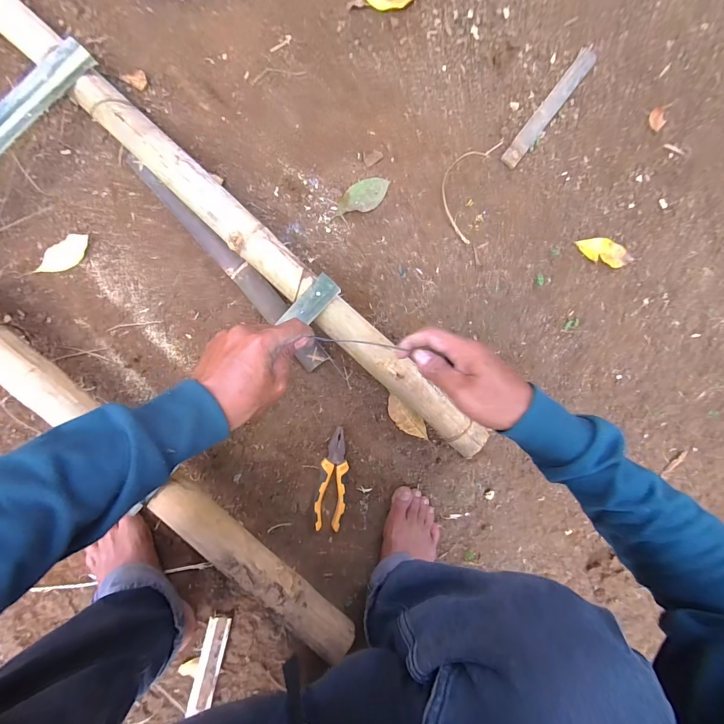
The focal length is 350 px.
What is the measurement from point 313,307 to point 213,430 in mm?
219

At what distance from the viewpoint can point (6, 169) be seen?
500 mm

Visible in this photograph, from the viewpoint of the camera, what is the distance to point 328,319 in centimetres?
46.3

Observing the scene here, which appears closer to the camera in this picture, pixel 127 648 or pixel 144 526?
pixel 127 648

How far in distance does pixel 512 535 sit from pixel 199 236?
2.251ft

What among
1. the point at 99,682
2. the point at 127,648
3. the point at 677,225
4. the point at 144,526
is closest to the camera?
the point at 99,682

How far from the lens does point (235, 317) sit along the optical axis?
53.2 cm

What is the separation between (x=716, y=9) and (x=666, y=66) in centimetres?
14.7

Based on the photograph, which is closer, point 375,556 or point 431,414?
point 431,414

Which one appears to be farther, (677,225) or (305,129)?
(677,225)

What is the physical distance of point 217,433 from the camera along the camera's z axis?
0.282 metres

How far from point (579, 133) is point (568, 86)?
0.073 m

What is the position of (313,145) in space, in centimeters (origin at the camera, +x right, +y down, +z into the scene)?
(-7.5, -33.5, 53.4)

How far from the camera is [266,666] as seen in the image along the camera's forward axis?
20.90 inches

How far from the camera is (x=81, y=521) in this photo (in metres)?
0.216

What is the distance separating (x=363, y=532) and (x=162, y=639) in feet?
0.925

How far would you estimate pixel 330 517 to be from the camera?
0.532 m

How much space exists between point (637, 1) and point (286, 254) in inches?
29.18

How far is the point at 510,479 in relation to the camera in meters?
0.580

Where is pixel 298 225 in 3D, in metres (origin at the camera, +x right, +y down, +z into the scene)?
(-0.099, -0.213, 0.538)

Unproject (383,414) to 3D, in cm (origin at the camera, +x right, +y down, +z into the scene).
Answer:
(3.4, 8.4, 55.4)

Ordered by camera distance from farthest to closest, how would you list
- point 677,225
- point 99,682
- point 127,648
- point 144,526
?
point 677,225, point 144,526, point 127,648, point 99,682

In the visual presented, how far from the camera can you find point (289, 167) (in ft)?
1.745
